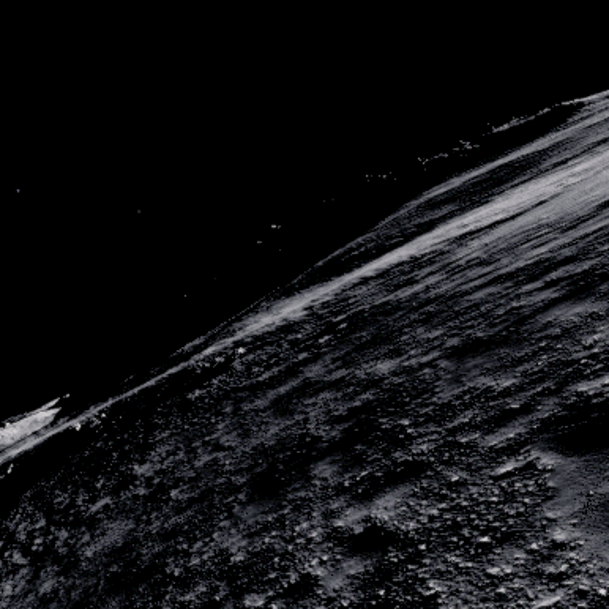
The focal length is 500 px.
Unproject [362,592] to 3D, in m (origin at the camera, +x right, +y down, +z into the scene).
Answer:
(0.50, 2.49, 4.04)

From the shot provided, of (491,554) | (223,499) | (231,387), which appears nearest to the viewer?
(491,554)

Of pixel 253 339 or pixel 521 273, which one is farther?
pixel 253 339

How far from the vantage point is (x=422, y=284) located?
56.0 ft

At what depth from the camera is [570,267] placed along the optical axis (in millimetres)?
8754

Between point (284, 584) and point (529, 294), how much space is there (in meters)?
6.42

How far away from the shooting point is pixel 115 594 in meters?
8.14

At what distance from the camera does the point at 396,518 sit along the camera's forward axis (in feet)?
15.7

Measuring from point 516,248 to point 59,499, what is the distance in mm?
19682

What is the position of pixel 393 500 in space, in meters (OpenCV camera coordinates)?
(0.96, 2.12, 5.14)

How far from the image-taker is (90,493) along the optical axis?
1858 centimetres

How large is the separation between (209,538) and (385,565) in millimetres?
4423

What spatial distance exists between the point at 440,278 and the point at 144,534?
1118 cm

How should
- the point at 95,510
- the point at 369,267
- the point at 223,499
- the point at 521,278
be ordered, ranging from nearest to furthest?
the point at 223,499, the point at 521,278, the point at 95,510, the point at 369,267

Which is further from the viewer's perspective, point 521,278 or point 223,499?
point 521,278

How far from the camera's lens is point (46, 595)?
427 inches

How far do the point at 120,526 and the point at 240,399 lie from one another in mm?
6229

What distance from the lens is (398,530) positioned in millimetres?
4555

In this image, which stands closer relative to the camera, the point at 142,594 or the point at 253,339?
the point at 142,594

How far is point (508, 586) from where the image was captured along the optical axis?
3094mm

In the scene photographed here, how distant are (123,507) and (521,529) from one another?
13.1 m

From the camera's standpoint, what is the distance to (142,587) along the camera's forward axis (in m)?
7.62

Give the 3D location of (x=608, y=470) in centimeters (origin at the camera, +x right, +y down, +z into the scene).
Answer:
(226, 124, 350)
